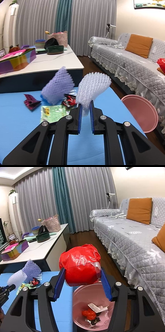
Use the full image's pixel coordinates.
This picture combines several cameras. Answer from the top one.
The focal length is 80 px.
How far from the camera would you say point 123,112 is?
250mm

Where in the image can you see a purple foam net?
[58, 87]

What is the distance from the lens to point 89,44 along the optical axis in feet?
5.05

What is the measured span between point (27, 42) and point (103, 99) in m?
2.30

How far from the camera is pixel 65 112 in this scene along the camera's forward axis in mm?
247

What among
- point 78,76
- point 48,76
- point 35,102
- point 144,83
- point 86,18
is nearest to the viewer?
point 35,102

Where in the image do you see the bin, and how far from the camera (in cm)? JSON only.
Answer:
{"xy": [141, 111], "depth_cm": 36.8}

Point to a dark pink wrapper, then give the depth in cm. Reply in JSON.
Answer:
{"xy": [31, 103], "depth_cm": 24.4}

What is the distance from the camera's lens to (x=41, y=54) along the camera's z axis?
21.24 inches

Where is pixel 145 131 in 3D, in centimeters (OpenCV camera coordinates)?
(35.7, 28.1, 27.0)

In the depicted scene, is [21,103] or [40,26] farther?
[40,26]

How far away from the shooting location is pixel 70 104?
10.21 inches

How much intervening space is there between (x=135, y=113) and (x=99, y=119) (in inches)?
19.61

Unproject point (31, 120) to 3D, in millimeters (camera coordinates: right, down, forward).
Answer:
(-175, 126, 199)

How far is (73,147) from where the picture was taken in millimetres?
150

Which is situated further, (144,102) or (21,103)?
(144,102)

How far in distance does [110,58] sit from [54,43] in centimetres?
72.1

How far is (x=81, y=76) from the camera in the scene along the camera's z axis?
0.34m

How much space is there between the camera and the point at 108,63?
1004mm

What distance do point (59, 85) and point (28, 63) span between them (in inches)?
10.52

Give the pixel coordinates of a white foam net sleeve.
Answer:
[92, 89]

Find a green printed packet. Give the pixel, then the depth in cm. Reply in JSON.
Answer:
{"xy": [53, 113], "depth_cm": 23.8}
